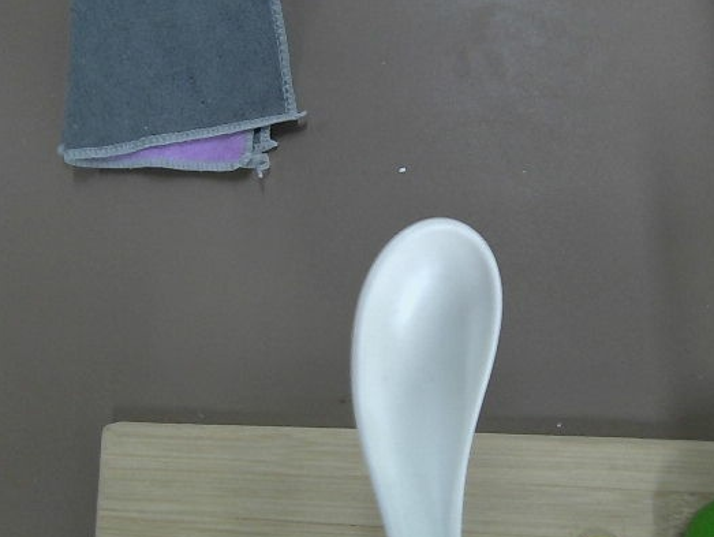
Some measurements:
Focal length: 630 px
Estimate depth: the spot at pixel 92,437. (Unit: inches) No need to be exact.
13 in
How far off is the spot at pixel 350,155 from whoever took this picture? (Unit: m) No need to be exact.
0.34 m
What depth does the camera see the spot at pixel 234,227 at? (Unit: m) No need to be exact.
0.34 m
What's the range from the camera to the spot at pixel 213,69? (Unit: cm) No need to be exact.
34 cm
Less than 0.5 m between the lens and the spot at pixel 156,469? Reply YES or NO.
YES
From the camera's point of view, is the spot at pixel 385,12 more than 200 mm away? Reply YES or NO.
YES
